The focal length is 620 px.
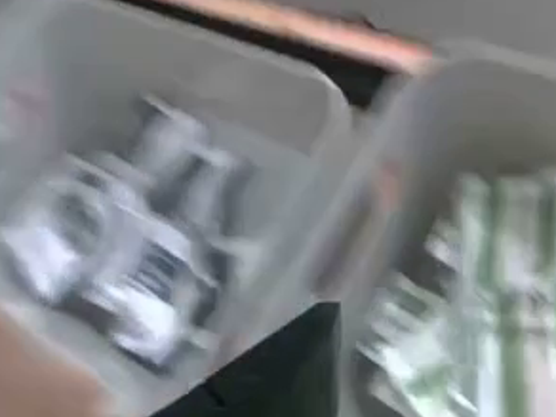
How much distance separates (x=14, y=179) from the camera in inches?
13.67

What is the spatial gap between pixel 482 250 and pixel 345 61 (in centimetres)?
14.3

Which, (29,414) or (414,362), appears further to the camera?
(29,414)

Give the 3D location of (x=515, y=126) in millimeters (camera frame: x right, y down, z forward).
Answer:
(88, -31, 219)

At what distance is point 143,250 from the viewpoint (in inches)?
12.06

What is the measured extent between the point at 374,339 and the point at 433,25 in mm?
1273

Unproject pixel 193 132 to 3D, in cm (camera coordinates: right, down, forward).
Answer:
(-4.3, -4.1, 35.0)

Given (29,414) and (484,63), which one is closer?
(484,63)

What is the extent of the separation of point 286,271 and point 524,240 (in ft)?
0.265

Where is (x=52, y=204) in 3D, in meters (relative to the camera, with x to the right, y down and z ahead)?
(-0.110, -0.002, 0.343)

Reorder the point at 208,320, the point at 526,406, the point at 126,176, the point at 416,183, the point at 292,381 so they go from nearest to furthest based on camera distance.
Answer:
the point at 292,381 < the point at 526,406 < the point at 416,183 < the point at 208,320 < the point at 126,176

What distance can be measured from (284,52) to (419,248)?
0.477ft

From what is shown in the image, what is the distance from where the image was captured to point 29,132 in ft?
1.132

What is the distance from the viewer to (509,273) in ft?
0.651

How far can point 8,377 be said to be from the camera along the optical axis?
13.61 inches

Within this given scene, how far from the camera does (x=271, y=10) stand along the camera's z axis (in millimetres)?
375

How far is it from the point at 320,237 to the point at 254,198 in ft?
0.373

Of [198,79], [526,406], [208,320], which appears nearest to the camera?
[526,406]

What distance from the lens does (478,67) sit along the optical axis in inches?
7.95

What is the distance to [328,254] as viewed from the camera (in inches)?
8.36

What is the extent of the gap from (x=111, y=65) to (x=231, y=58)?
4.31 inches

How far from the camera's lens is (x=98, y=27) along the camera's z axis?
12.98 inches

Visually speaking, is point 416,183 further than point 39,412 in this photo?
No
